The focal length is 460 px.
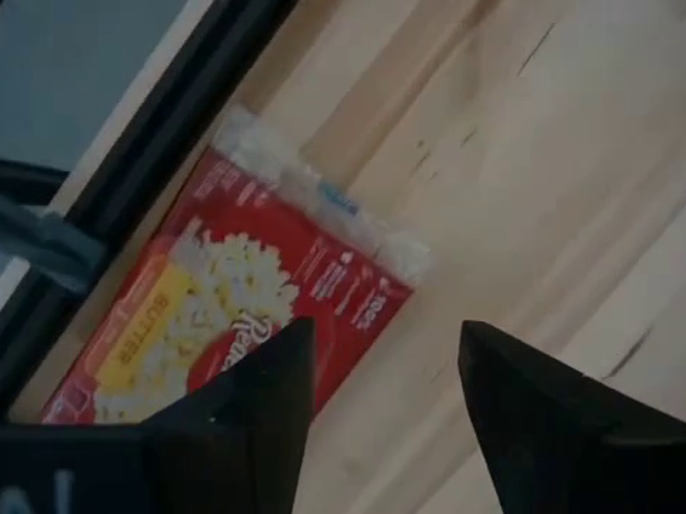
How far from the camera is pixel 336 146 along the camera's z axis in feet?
0.65

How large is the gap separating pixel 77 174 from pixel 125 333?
71 millimetres

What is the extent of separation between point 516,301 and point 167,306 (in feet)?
0.48

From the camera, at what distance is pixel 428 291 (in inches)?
7.73

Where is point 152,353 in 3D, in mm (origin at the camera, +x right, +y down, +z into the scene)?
(-81, 41, 197)

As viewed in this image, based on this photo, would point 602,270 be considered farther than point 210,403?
Yes

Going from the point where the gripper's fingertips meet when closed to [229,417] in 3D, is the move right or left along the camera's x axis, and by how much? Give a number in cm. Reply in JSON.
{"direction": "left", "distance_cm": 2.8}

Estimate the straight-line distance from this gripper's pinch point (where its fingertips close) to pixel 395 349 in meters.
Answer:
0.09

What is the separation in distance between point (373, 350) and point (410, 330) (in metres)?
0.02

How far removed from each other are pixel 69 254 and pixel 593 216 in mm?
214

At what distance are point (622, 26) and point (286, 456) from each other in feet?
0.67

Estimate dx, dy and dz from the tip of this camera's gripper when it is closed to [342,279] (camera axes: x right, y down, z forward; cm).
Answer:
(-1.3, -1.1, 7.9)

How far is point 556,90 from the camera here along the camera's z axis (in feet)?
0.61

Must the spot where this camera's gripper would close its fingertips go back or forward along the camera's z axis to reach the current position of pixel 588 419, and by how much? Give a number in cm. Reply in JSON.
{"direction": "back", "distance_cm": 4.9}

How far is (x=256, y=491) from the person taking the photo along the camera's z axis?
0.198 ft

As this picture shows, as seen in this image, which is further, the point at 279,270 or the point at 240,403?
the point at 279,270

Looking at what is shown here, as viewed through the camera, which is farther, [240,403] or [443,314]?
[443,314]

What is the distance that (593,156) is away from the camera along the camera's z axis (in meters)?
0.18

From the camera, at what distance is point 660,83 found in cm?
18.1

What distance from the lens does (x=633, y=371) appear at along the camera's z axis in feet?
0.61

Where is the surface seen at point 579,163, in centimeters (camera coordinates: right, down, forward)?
(9.7, -3.8, 18.6)

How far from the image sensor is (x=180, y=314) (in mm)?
195

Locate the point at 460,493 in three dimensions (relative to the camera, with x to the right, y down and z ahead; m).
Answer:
(0.051, 0.102, 0.197)

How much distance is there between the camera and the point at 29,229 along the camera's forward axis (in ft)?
0.61

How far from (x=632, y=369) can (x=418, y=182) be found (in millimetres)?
117
